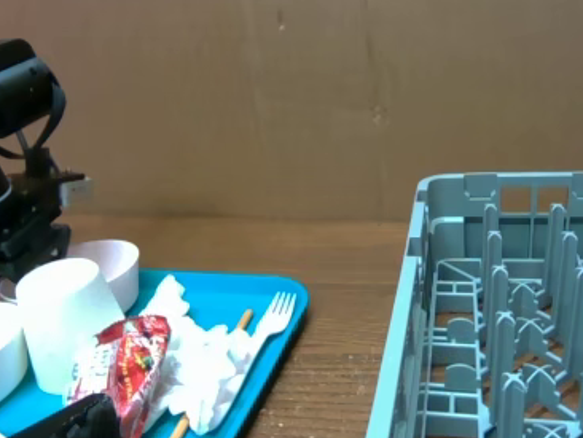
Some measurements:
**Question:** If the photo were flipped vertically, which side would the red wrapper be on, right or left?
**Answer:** left

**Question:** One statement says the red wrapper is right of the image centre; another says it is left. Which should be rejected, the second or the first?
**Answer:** the first

